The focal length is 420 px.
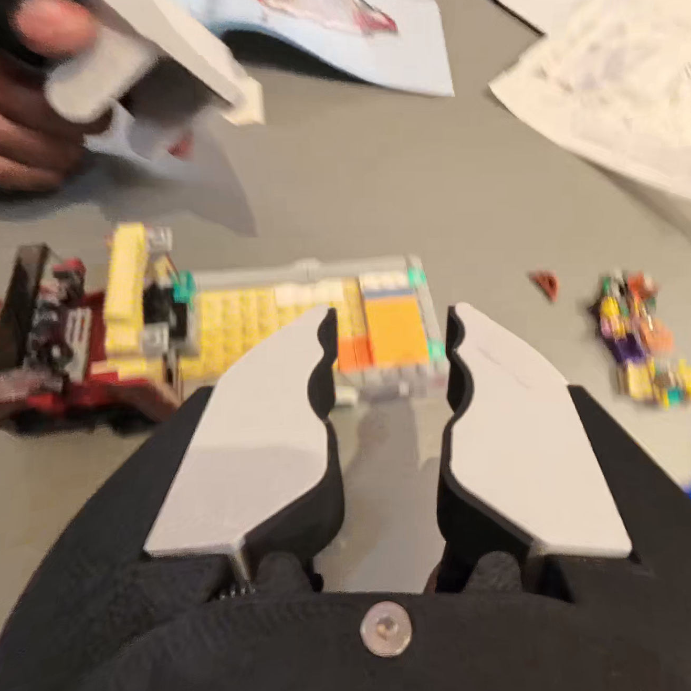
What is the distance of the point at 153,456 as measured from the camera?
8.2cm

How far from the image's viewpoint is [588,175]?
274 millimetres

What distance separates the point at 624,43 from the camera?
0.891 ft

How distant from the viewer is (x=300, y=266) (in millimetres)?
203

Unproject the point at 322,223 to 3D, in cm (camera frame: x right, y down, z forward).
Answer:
(-1.1, -7.1, 24.8)

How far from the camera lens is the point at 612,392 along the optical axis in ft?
0.68

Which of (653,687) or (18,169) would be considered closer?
(653,687)

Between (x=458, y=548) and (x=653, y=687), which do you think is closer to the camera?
(x=653, y=687)

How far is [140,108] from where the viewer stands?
20.3 centimetres

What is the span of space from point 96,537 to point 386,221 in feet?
0.71

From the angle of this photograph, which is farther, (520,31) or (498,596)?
(520,31)

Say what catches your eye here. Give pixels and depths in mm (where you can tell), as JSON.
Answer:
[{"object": "crumpled white paper bag", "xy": [656, 89], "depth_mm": 284}, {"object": "open booklet", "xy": [317, 12], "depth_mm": 303}, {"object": "brick-built model", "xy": [273, 318]}]

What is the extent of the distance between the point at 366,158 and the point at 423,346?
5.90 inches

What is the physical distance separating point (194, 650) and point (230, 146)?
0.28 meters

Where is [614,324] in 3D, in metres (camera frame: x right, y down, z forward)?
(0.144, -0.012, 0.209)

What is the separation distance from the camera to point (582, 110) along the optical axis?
0.29 meters

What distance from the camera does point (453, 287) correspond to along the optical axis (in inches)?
9.12

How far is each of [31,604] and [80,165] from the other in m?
0.26
